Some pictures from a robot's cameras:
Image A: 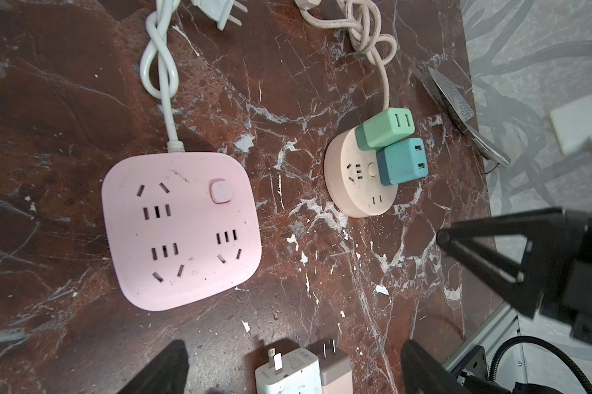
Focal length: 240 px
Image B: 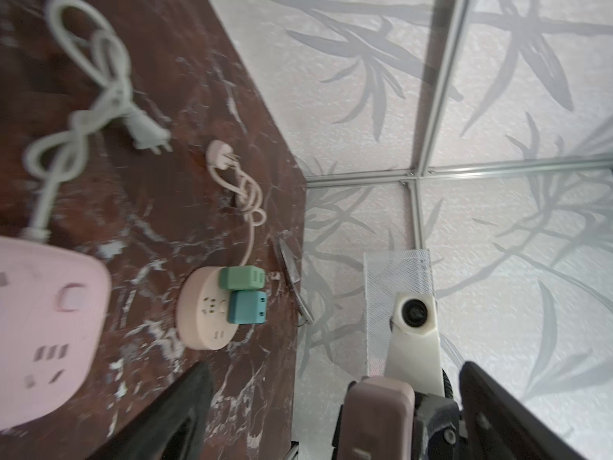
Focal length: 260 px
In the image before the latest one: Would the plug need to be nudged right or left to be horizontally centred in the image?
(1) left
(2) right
1
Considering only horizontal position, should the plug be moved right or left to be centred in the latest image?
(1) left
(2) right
2
